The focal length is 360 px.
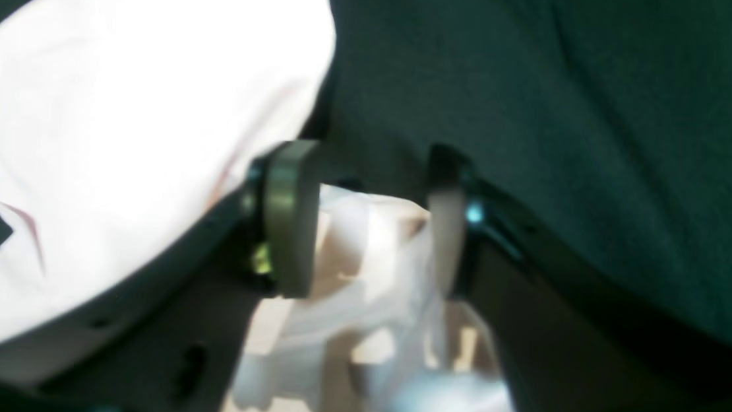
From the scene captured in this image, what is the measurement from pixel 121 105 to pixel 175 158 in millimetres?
33

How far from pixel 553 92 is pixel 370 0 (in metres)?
0.094

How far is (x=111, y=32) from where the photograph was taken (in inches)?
5.92

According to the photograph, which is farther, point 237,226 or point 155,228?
point 155,228

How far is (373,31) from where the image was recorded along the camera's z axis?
0.166 metres

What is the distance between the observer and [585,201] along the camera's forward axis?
16.6 cm

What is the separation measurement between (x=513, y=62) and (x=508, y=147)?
1.53 inches

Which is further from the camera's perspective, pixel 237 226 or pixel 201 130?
pixel 201 130

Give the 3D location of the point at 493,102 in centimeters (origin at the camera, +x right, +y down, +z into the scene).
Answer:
(5.9, -4.8, 16.6)

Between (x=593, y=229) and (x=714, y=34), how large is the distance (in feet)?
0.332

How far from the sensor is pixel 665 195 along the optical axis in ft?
0.535

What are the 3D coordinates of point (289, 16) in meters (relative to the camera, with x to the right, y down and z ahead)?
(-0.033, -0.082, 0.155)

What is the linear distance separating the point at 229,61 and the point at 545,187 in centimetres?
15.0

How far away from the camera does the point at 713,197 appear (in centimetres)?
16.1

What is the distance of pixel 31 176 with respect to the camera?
150 mm

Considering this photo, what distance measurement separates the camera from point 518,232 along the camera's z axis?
0.240 feet

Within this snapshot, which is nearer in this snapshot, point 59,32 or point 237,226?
point 237,226

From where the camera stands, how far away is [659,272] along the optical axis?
0.165m

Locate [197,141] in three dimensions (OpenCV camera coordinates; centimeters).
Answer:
(-6.8, -2.6, 14.6)

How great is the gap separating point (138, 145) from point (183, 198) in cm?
3.1

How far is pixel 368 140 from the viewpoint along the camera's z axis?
0.172m
